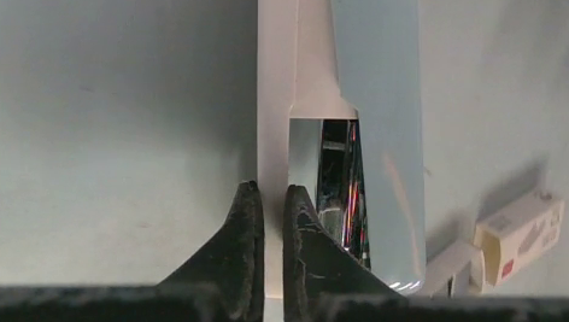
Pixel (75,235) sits 5.5 inches from the camera.
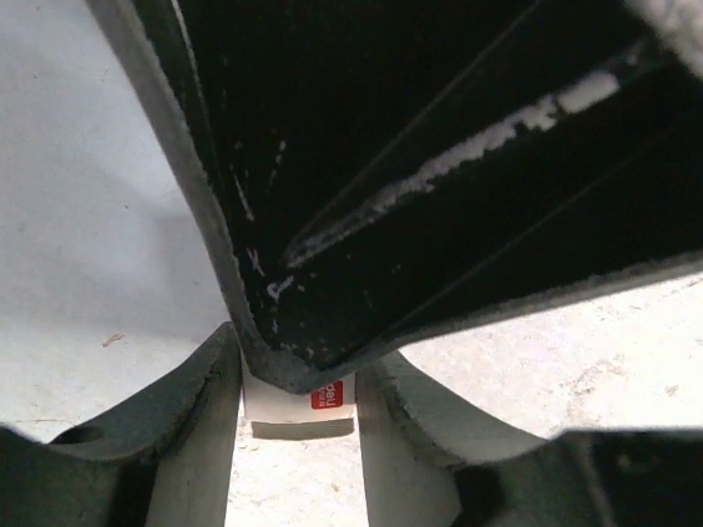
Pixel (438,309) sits 3.0 inches from the camera.
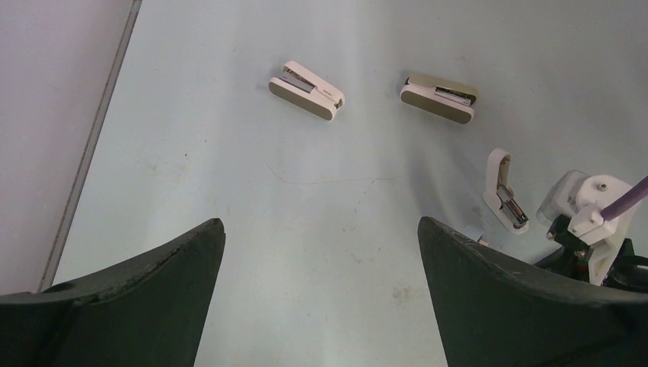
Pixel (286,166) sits 17.0 inches from the camera.
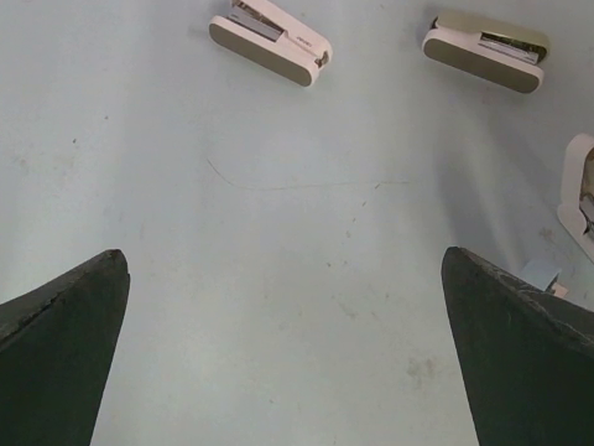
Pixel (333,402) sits 14.5 inches from the camera.
